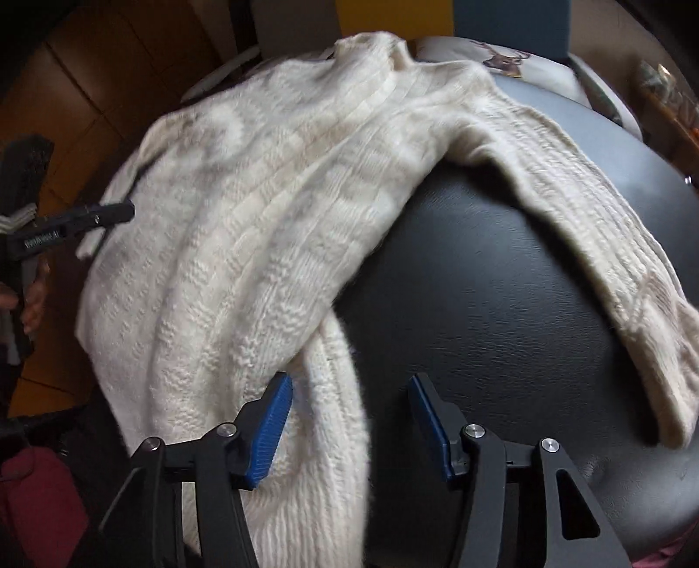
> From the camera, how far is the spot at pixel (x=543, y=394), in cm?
11.0
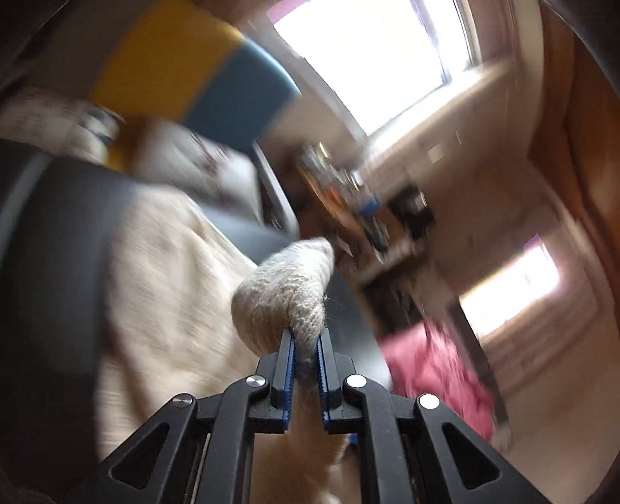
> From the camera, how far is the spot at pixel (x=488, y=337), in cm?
220.1
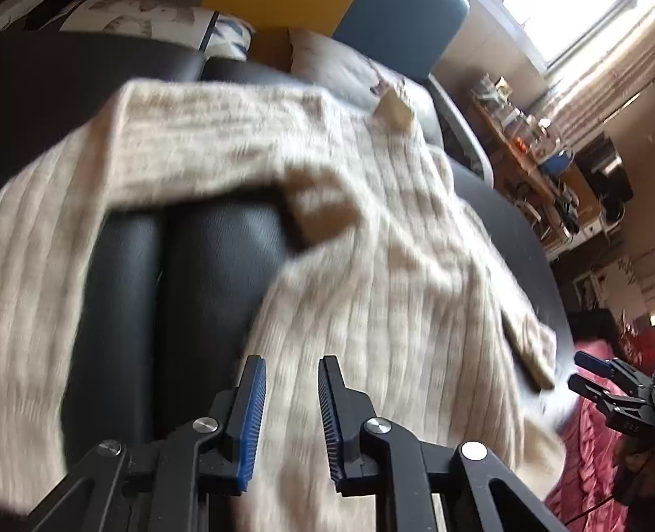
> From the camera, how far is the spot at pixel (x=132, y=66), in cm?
25.2
